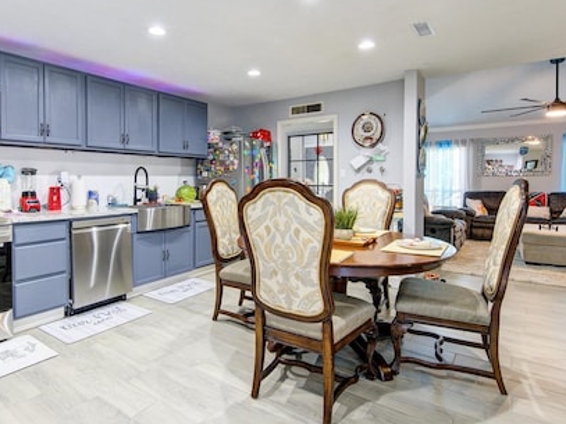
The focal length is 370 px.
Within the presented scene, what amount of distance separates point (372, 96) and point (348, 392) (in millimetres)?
3648

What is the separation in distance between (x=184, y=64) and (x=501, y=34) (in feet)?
9.13

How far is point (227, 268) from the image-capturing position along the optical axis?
288cm

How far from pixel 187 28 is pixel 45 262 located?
2192 millimetres

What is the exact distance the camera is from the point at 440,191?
9.61 meters

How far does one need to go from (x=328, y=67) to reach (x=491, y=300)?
2.73m

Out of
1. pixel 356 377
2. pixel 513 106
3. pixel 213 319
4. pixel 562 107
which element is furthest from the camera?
pixel 513 106

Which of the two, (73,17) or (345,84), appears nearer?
(73,17)

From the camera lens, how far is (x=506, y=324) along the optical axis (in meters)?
3.36

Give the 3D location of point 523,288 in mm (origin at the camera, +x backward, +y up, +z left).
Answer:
(-4431, -790, -2506)

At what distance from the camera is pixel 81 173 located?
3659 mm

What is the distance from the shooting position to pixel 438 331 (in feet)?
10.3

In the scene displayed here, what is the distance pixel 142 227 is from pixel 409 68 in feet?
10.9

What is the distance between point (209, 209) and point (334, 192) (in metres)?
2.49

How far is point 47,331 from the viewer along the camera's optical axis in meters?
2.69

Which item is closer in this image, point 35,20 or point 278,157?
point 35,20

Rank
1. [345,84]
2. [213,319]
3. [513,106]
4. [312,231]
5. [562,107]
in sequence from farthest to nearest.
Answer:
[513,106], [562,107], [345,84], [213,319], [312,231]

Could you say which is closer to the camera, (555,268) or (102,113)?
(102,113)

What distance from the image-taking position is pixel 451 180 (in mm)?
9446

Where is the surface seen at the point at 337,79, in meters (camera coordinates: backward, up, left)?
(-4.49, 1.61, -0.62)

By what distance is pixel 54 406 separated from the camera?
1.86 m

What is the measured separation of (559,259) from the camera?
17.8 feet

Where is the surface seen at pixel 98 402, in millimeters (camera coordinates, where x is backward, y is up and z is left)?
(-1929, -1023, 1005)
